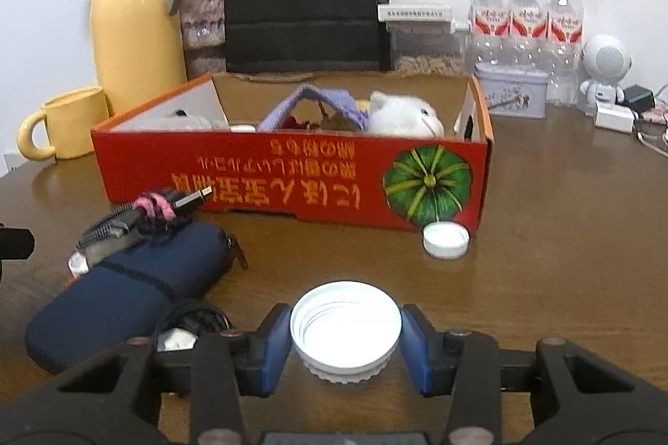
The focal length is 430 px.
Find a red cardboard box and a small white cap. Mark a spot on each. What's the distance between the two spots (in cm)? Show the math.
Red cardboard box: at (292, 176), depth ~ 29.8 cm
Small white cap: at (446, 240), depth ~ 27.1 cm
Offset across the image ~ 11.1 cm
Depth offset = 29.8 - 27.1 = 2.7 cm
Total distance = sqrt(offset across the image**2 + depth offset**2) = sqrt(11.1**2 + 2.7**2) = 11.4 cm
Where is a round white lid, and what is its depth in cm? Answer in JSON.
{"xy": [346, 329], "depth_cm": 13.5}
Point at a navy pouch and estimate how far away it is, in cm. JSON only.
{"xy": [119, 303], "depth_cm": 19.7}
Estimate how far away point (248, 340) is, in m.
0.100
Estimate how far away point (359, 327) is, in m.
0.135
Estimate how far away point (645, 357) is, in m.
0.179
